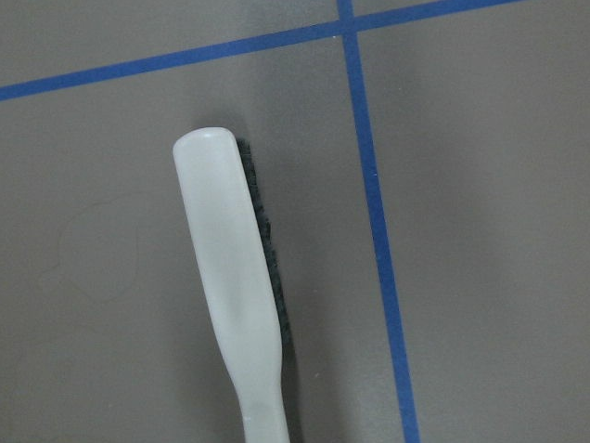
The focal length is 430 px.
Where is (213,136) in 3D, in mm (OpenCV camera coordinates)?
(-48, -50, 251)

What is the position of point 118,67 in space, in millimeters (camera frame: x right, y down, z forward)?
(-126, -110, 307)

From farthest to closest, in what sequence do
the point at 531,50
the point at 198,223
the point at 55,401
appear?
the point at 55,401
the point at 531,50
the point at 198,223

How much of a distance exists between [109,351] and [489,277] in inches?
10.54

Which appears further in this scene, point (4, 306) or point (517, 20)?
point (4, 306)

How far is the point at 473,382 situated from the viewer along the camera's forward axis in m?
0.281

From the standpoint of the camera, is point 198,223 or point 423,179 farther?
point 423,179

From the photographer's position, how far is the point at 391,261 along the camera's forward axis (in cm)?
28.7

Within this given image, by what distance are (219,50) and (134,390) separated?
0.247 meters

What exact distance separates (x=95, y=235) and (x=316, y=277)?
0.162 meters

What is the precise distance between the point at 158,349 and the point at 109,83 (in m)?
0.193

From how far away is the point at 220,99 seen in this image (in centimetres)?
29.9

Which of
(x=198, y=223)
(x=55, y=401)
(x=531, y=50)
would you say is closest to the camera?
(x=198, y=223)

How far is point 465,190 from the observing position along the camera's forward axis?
282mm

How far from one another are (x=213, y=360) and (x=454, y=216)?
0.191 metres

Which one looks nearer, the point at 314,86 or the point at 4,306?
the point at 314,86

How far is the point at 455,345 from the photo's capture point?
283 mm

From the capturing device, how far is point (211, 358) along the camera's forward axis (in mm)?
299

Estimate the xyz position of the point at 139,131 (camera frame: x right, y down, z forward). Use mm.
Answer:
(-110, -64, 305)

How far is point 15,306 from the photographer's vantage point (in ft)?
1.034

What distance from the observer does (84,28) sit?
0.309 meters

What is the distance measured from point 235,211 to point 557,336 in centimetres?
22.2

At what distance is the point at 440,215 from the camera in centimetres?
28.4
